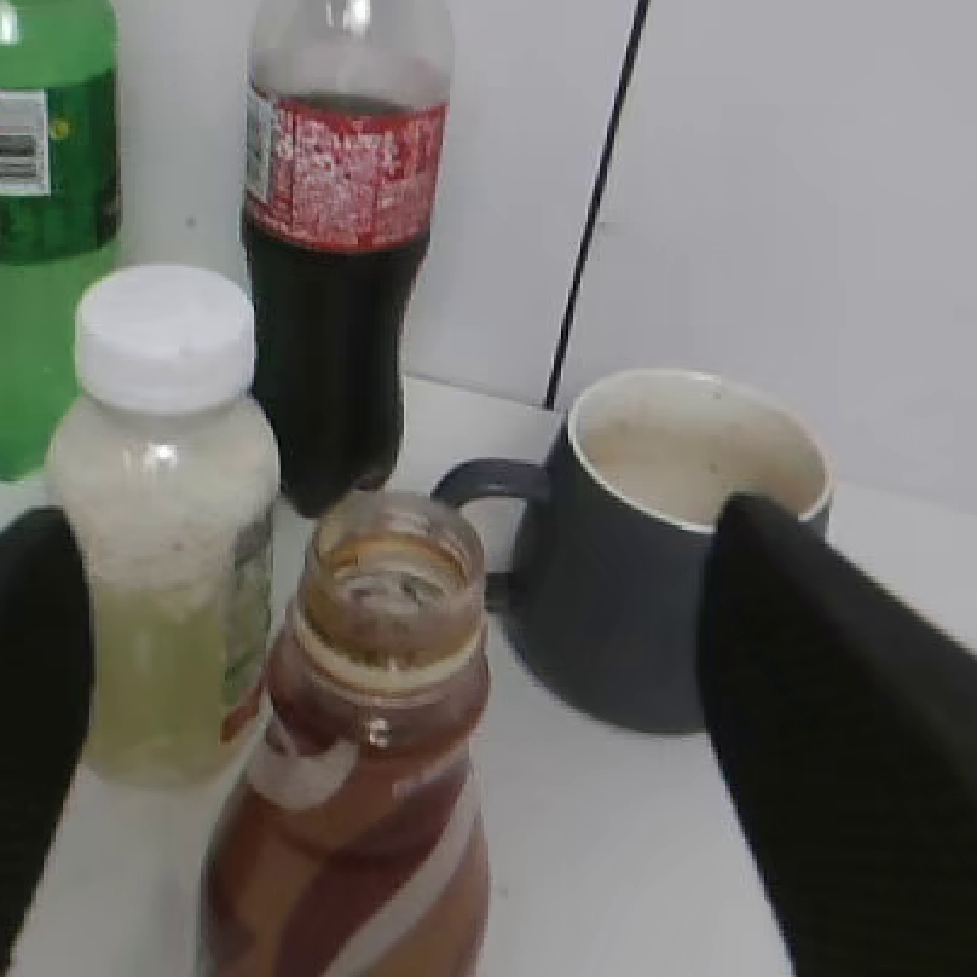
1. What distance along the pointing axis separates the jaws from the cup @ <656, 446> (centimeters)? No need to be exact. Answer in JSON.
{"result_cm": 23}
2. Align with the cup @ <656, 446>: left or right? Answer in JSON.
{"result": "right"}
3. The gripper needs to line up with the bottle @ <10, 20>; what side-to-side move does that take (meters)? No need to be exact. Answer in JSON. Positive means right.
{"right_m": -0.10}
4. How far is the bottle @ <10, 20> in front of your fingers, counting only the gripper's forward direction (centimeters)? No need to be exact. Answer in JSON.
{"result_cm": 24}
